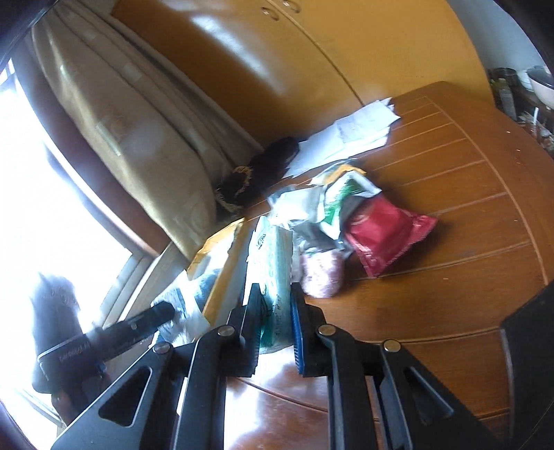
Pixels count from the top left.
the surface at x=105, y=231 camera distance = 50.6 cm
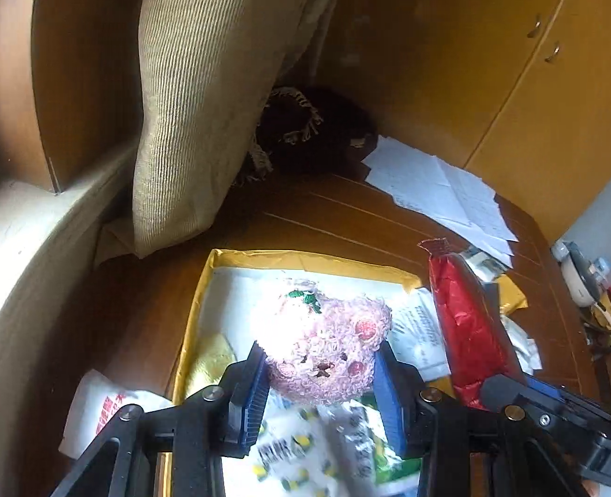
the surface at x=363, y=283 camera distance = 25.0 cm
